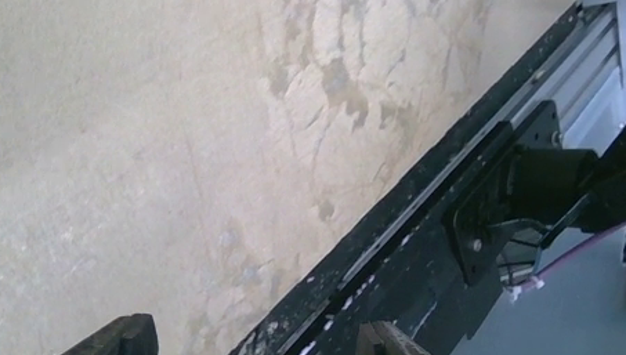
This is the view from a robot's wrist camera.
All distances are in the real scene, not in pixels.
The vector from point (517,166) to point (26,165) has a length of 0.382 meters.
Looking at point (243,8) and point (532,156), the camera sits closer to point (243,8).
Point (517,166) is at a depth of 0.490 meters.
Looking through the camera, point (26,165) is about 0.223 meters away.
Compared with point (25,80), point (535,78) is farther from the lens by 0.334 meters.
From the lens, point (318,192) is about 0.349 meters away.
